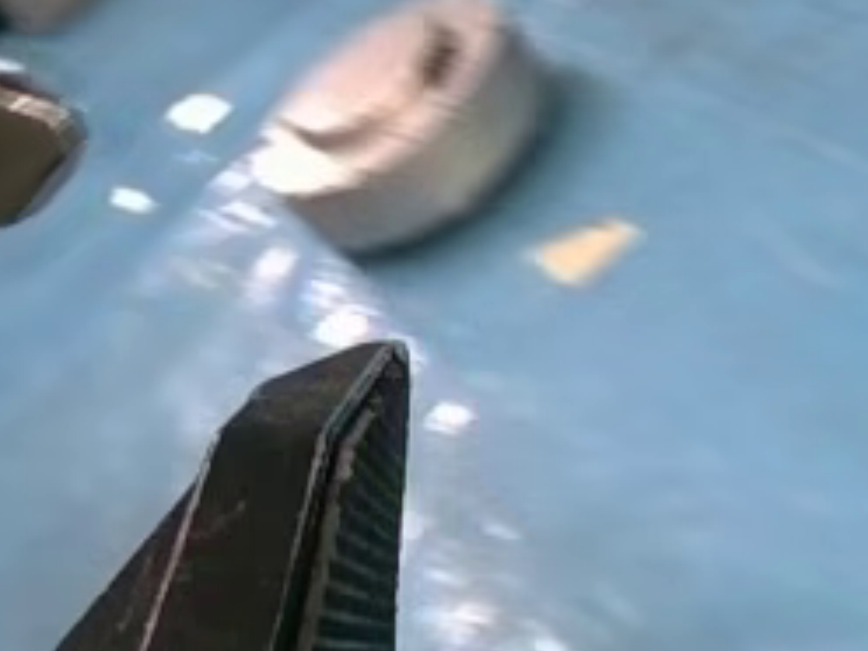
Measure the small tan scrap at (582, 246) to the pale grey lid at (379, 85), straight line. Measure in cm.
9.0 centimeters
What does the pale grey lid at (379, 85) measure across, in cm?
8.6 centimeters
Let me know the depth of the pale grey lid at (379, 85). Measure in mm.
417 millimeters
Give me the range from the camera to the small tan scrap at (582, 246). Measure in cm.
36.9 centimeters
